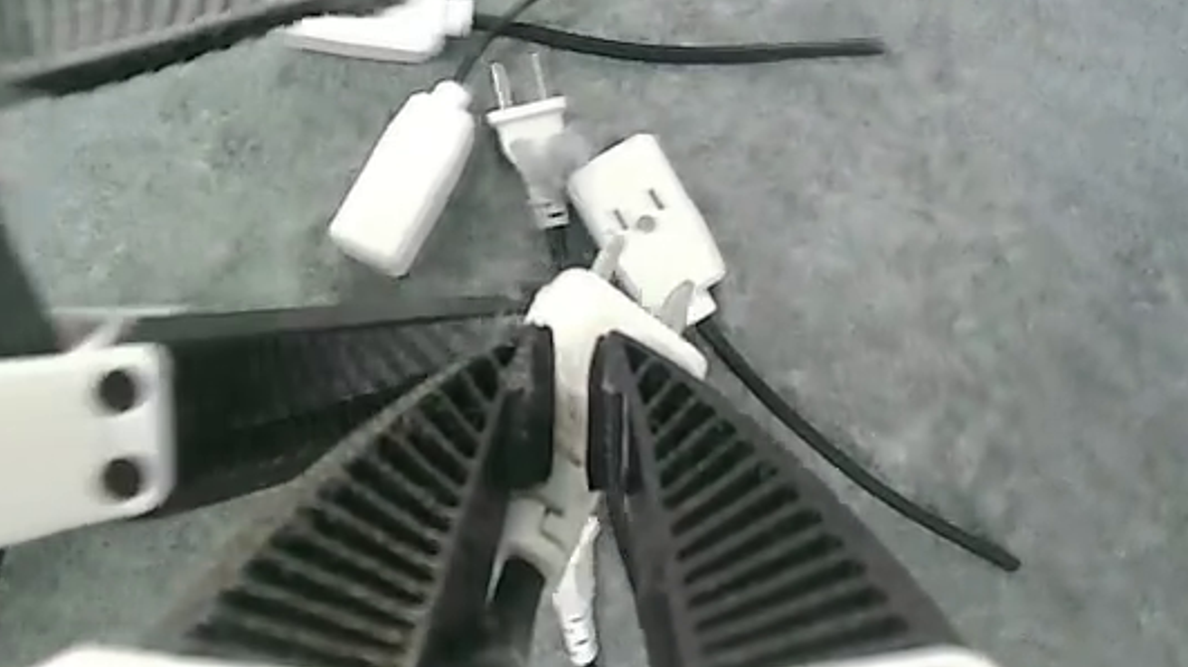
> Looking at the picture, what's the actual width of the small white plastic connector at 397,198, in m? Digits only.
0.024
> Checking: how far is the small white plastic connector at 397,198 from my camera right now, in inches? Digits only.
10.9
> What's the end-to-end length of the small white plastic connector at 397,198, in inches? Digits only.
2.2
